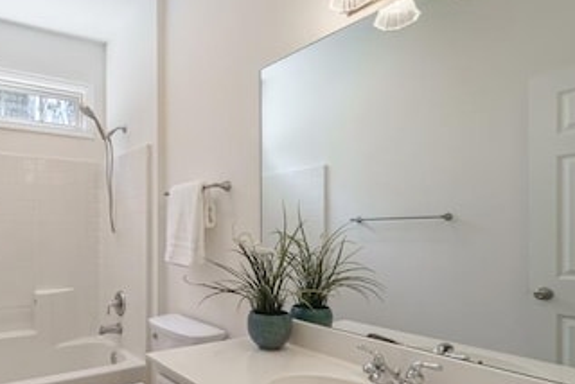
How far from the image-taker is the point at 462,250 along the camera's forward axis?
1349 mm

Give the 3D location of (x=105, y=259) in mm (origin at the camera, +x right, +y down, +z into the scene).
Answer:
(-1394, 512, 2883)

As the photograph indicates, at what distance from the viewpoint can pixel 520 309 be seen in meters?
1.24

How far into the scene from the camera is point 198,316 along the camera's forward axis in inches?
81.1

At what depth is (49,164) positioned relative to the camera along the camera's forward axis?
2.69m

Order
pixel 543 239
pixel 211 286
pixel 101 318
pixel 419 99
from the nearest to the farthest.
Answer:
pixel 543 239 < pixel 419 99 < pixel 211 286 < pixel 101 318

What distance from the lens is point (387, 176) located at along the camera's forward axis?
1.51 meters

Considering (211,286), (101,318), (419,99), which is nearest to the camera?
(419,99)

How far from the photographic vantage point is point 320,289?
1.59 metres

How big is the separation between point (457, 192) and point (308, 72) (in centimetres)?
71

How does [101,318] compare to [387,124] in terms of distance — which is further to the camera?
[101,318]

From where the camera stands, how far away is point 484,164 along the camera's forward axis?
133 cm

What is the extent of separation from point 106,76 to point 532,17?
2.67m

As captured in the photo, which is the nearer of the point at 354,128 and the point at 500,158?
the point at 500,158

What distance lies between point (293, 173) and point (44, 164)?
6.52 feet

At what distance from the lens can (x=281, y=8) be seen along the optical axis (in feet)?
6.03

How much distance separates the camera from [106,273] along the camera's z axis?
2846mm

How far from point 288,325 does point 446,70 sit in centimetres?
95

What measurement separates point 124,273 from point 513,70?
7.55ft

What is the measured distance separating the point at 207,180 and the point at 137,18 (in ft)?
4.39

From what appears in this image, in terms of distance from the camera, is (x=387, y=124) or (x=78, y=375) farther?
(x=78, y=375)

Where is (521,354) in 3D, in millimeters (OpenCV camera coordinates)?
(557, 420, 1220)

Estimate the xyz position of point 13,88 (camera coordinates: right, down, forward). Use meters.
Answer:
(-1.93, -0.75, 2.58)
